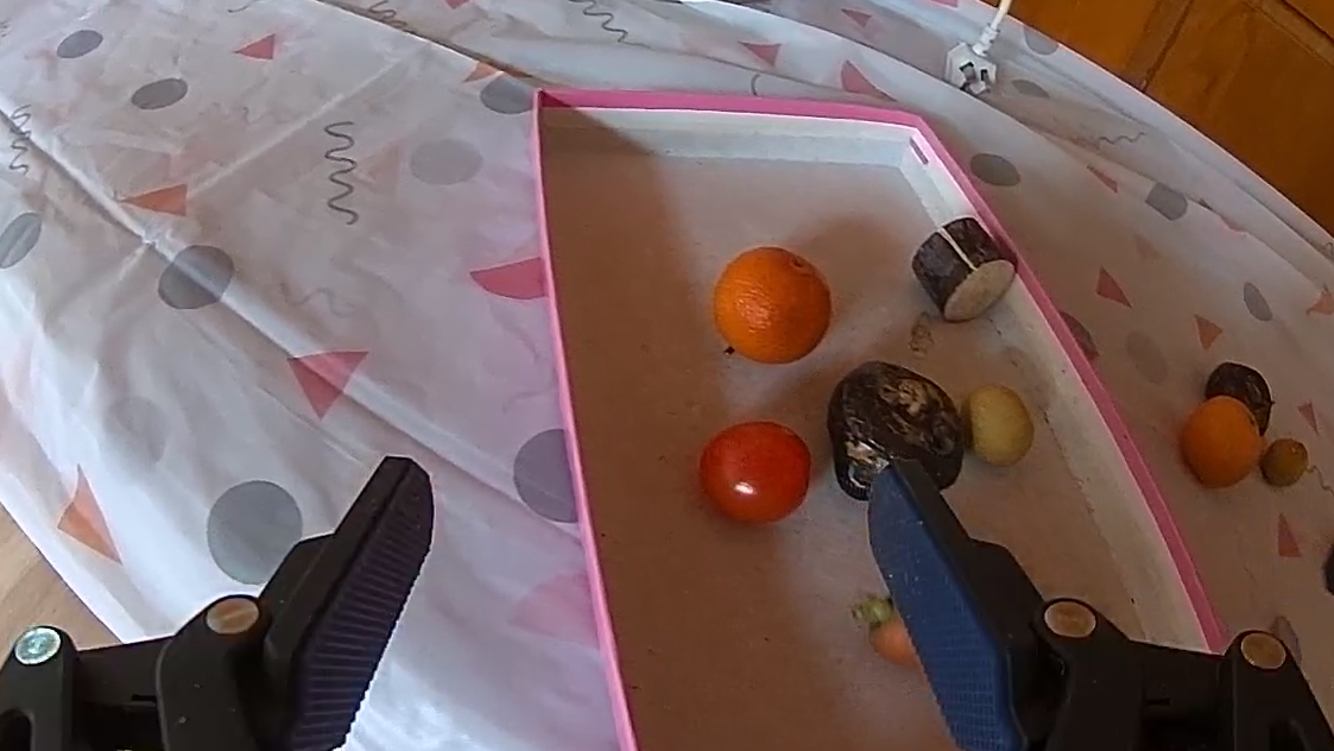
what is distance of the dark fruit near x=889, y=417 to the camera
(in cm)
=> Depth: 20.3 centimetres.
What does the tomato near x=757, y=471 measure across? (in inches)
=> Roughly 1.2 inches.
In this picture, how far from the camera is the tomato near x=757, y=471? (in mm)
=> Around 189 millimetres.
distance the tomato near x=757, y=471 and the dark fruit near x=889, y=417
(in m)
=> Estimated: 0.045 metres.
